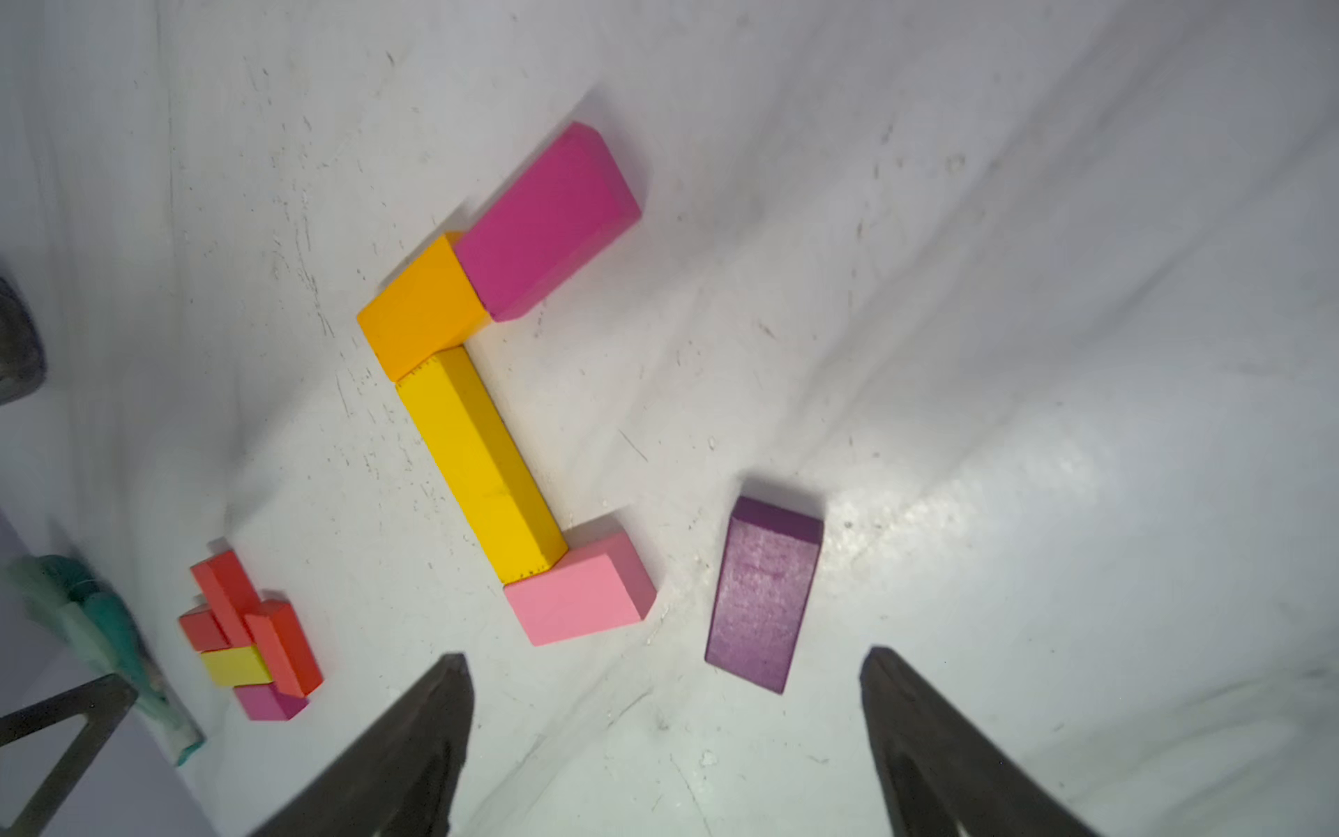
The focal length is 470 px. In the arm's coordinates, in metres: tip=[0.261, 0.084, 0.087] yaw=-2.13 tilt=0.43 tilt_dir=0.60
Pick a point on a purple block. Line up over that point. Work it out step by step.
Purple block: at (774, 538)
Going straight down, the gripper lands at: (740, 524)
Offset right in the image: about 0.011 m
Offset up in the image: about -0.003 m
Image right, in the arm's axes = (cos(yaw), sin(yaw)) = (cos(-2.13), sin(-2.13)) = (-0.531, -0.848)
Image up, in the arm's axes = (-sin(yaw), cos(yaw)) = (0.848, -0.531)
Move = offset right * image right + offset up * image up = 0.011 * (-0.531, -0.848) + (-0.003) * (0.848, -0.531) = (-0.008, -0.008) m
Goal = tip + move = (0.261, 0.084) + (-0.008, -0.008) = (0.253, 0.076) m
Distance to move = sqrt((-0.008)^2 + (-0.008)^2) = 0.011 m
Lined up before the move (within 0.02 m)? 0.011 < 0.02, so yes
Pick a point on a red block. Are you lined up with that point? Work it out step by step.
Red block: at (281, 640)
Going straight down, the gripper lands at: (740, 524)
Offset right in the image: about -0.291 m
Offset up in the image: about -0.147 m
Image right, in the arm's axes = (cos(yaw), sin(yaw)) = (cos(-2.13), sin(-2.13)) = (-0.531, -0.848)
Image up, in the arm's axes = (-sin(yaw), cos(yaw)) = (0.848, -0.531)
Move = offset right * image right + offset up * image up = -0.291 * (-0.531, -0.848) + (-0.147) * (0.848, -0.531) = (0.030, 0.325) m
Goal = tip + move = (0.261, 0.084) + (0.030, 0.325) = (0.291, 0.409) m
Distance to move = sqrt(0.030^2 + 0.325^2) = 0.326 m
Lined up (within 0.02 m)? 0.326 >= 0.02, so no
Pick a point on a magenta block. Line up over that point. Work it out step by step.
Magenta block: at (565, 210)
Going straight down, the gripper lands at: (740, 524)
Offset right in the image: about -0.057 m
Offset up in the image: about 0.088 m
Image right, in the arm's axes = (cos(yaw), sin(yaw)) = (cos(-2.13), sin(-2.13)) = (-0.531, -0.848)
Image up, in the arm's axes = (-sin(yaw), cos(yaw)) = (0.848, -0.531)
Move = offset right * image right + offset up * image up = -0.057 * (-0.531, -0.848) + 0.088 * (0.848, -0.531) = (0.105, 0.002) m
Goal = tip + move = (0.261, 0.084) + (0.105, 0.002) = (0.366, 0.086) m
Distance to move = sqrt(0.105^2 + 0.002^2) = 0.105 m
Lined up before the move (within 0.02 m)? 0.105 >= 0.02, so no
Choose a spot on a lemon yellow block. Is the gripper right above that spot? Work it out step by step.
Lemon yellow block: at (443, 393)
Going straight down, the gripper lands at: (740, 524)
Offset right in the image: about -0.116 m
Offset up in the image: about 0.027 m
Image right, in the arm's axes = (cos(yaw), sin(yaw)) = (cos(-2.13), sin(-2.13)) = (-0.531, -0.848)
Image up, in the arm's axes = (-sin(yaw), cos(yaw)) = (0.848, -0.531)
Move = offset right * image right + offset up * image up = -0.116 * (-0.531, -0.848) + 0.027 * (0.848, -0.531) = (0.084, 0.084) m
Goal = tip + move = (0.261, 0.084) + (0.084, 0.084) = (0.345, 0.168) m
Distance to move = sqrt(0.084^2 + 0.084^2) = 0.119 m
Lined up (within 0.02 m)? 0.119 >= 0.02, so no
